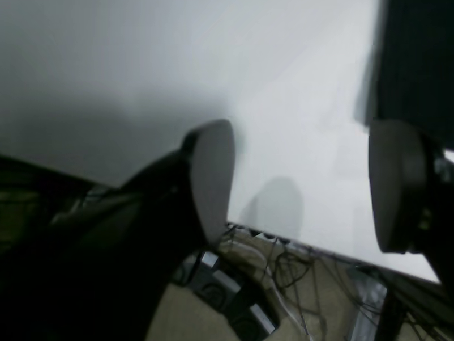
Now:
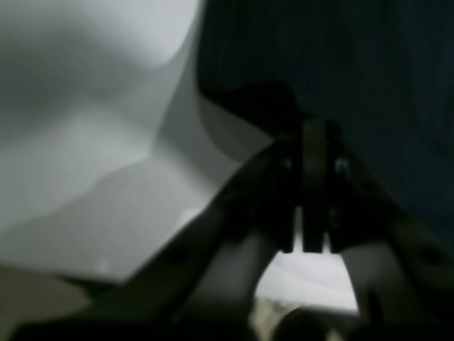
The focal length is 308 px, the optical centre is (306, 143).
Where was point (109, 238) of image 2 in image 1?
[273, 207]
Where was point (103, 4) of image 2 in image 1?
[266, 0]
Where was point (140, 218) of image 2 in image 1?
[299, 189]
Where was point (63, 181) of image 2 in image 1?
[236, 151]
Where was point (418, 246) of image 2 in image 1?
on the gripper
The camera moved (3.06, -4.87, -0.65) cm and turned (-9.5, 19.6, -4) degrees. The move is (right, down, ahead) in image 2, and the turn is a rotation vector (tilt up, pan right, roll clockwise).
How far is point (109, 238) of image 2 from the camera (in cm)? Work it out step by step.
In image 1: (273, 207)
Lens distortion: small
Corrected for the turn = (273, 207) rotated by (9.5, -19.6, 4) degrees = (156, 152)
Disparity in y = 152 - 238 = -86 px
Pixels from centre = 152 - 143 = 9 px
Depth = (focal length * move down - pixels from centre * move ahead) / disparity = (308 * (-4.87) - 9 * (-0.65)) / (-86) = (-1499.96 - (-5.85)) / (-86) = -1494.11 / (-86) = 17.4 cm
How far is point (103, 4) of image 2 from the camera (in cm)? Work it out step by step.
In image 1: (266, 0)
Lens distortion: small
Corrected for the turn = (266, 0) rotated by (9.5, -19.6, 4) degrees = (153, -97)
Disparity in y = -97 - 4 = -101 px
Pixels from centre = -97 - 143 = -240 px
Depth = (focal length * move down - pixels from centre * move ahead) / disparity = (308 * (-4.87) - (-240) * (-0.65)) / (-101) = (-1499.96 - 156) / (-101) = -1655.96 / (-101) = 16.4 cm
